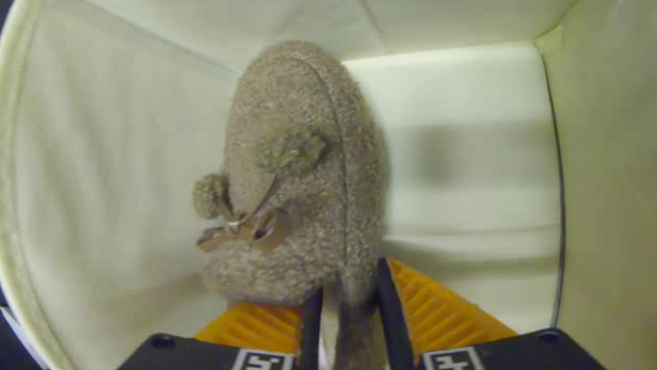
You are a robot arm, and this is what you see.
Tell me how far it is between the spot at pixel column 528, row 83 and the spot at pixel column 532, row 49. In inches, please. Format: JSON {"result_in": 1.0}
Tell me how far it is between the spot at pixel column 403, row 282 and the spot at pixel column 545, row 289. In inches, please. Format: JSON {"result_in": 4.0}
Tell me how far it is between the spot at pixel column 396, row 242 and the spot at pixel column 496, row 239. In inches, please. Format: JSON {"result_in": 2.1}
depth from camera for the spot at pixel column 403, row 282
In inches, please. Format: JSON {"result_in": 5.0}
